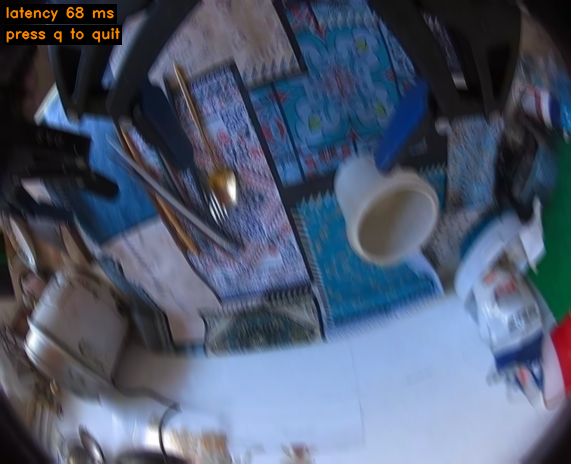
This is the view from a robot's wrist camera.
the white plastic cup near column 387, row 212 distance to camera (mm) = 206
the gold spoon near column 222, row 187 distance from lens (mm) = 238
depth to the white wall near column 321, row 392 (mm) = 280
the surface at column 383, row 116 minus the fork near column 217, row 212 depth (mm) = -66
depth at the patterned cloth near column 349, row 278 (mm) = 343
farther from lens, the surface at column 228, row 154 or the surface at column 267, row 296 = surface at column 267, row 296
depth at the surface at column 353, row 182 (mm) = 192
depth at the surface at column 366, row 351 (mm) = 315
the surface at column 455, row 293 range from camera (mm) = 322
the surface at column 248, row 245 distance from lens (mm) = 303
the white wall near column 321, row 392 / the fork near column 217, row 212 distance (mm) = 313
